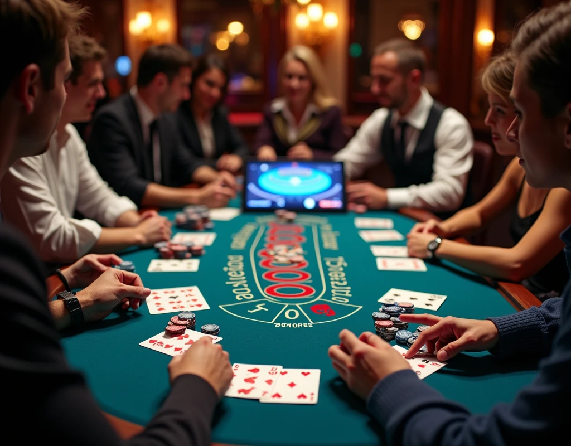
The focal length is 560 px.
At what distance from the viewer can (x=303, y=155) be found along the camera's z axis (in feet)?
13.6

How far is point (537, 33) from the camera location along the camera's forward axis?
44.0 inches

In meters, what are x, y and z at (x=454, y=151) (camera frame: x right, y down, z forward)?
(1.05, -0.45, 3.47)

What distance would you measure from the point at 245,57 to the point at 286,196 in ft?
18.4

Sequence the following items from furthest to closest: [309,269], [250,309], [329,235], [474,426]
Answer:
[329,235], [309,269], [250,309], [474,426]

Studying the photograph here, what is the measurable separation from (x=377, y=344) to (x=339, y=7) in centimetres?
731

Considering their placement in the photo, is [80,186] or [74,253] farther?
[80,186]

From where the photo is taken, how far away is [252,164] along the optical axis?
3324mm

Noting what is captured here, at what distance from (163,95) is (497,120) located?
2.16 metres

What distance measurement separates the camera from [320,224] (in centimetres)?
292

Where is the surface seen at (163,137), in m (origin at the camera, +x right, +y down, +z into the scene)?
(-0.84, -0.58, 3.81)

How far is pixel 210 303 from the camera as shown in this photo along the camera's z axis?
70.7 inches

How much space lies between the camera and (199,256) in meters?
2.33

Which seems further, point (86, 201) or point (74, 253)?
point (86, 201)

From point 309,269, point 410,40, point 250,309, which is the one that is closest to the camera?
point 250,309

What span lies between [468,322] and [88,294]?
3.47ft

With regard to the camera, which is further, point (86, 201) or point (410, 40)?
point (410, 40)

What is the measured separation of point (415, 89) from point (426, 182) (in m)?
0.61

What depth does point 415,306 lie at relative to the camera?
5.87ft

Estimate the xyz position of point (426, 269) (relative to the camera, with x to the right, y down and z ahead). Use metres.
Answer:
(0.56, 0.18, 2.20)

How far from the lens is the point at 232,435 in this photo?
3.57ft

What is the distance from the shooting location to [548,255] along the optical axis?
2010mm

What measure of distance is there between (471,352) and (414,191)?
1.91 metres
